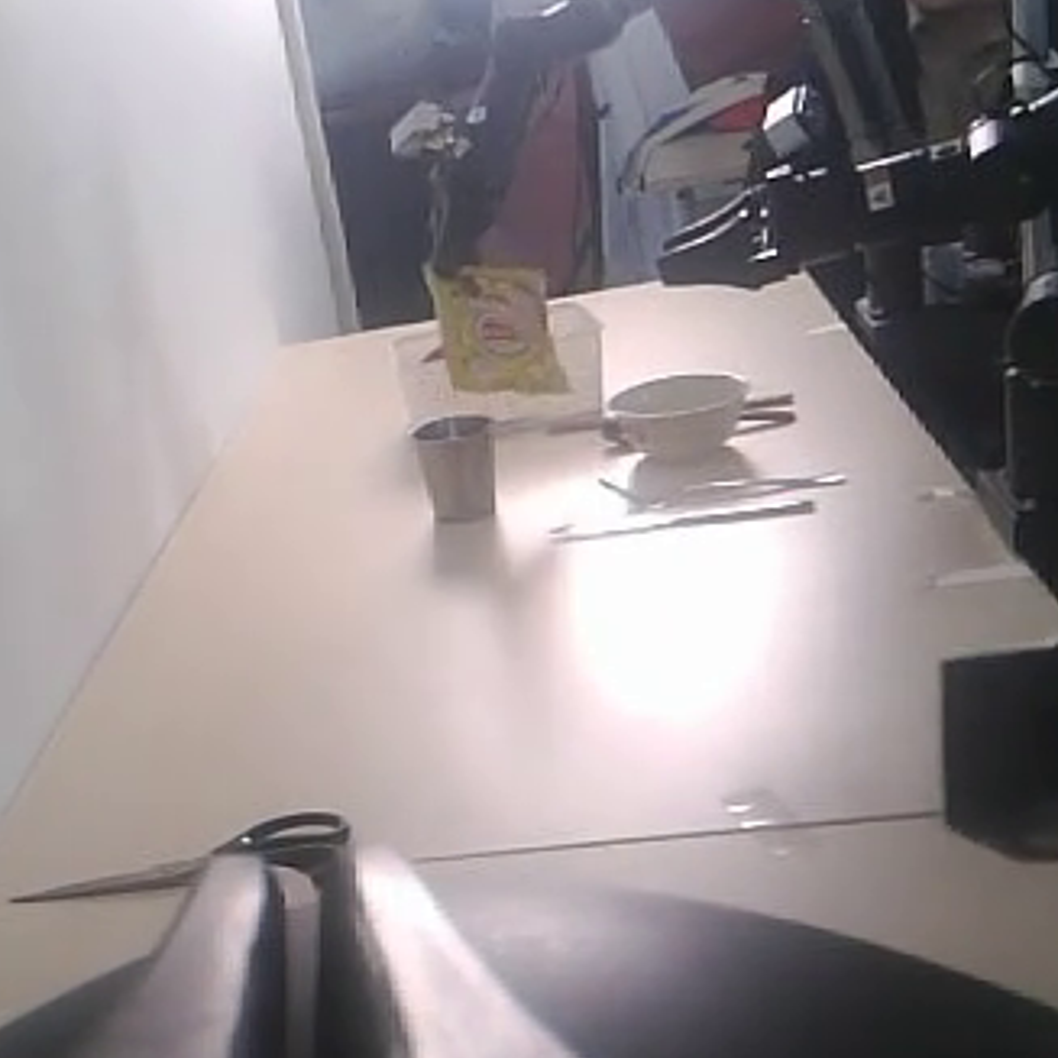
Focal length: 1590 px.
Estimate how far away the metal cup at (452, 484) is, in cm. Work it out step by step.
Real size: about 8.7 cm
Opposite edges: (452, 415), (452, 522)
Size in pixels = 522 - 415 = 107 px
Depth = focal length * real size / size in pixels = 1590 * 8.7 / 107 = 129.3 cm
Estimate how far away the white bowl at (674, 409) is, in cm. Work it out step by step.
Real size: about 10.1 cm
Opposite edges: (613, 420), (739, 420)
Size in pixels = 739 - 613 = 126 px
Depth = focal length * real size / size in pixels = 1590 * 10.1 / 126 = 127.5 cm
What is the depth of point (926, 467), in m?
1.155
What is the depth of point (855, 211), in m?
1.096
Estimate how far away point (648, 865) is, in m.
0.780
